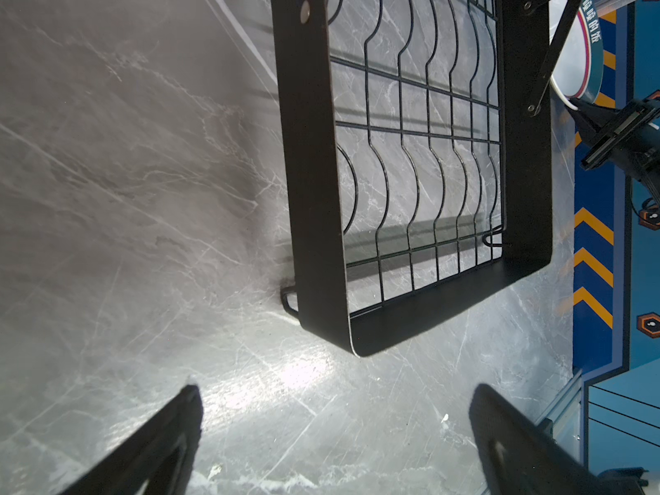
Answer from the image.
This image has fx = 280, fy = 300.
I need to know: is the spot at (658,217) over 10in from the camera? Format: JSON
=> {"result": true}
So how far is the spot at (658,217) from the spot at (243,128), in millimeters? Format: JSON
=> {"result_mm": 747}
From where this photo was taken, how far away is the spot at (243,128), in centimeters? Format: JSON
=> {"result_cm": 17.1}
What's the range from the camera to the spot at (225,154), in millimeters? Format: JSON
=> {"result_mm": 165}
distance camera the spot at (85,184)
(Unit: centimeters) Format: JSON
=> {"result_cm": 13.2}
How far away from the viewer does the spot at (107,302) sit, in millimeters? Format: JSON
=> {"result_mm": 139}
